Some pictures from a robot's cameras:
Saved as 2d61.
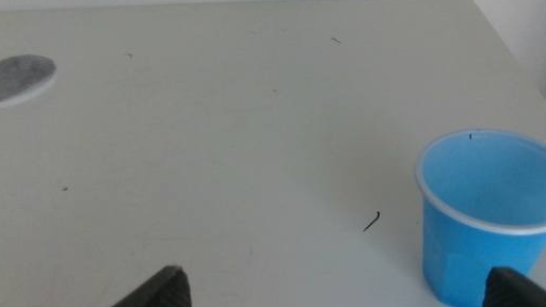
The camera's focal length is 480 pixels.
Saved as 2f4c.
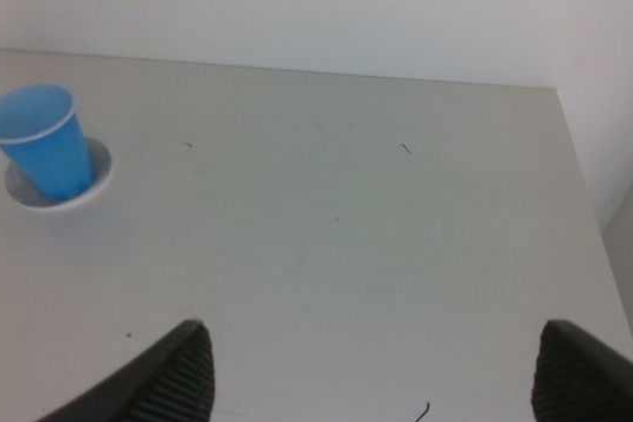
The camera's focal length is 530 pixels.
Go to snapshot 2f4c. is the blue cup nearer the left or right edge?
Left
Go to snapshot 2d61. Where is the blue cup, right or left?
Right
